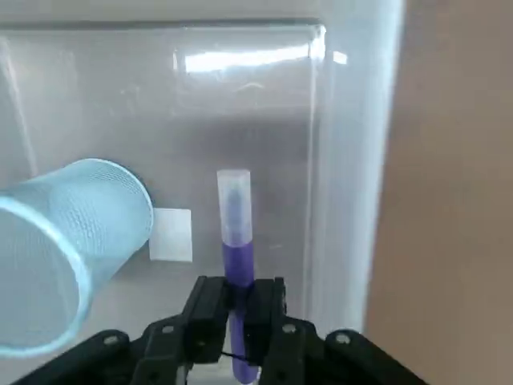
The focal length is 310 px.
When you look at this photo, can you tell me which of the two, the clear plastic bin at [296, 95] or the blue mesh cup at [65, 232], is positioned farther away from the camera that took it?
The clear plastic bin

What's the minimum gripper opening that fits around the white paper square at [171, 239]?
3.1 cm

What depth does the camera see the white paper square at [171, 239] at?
24.7 cm

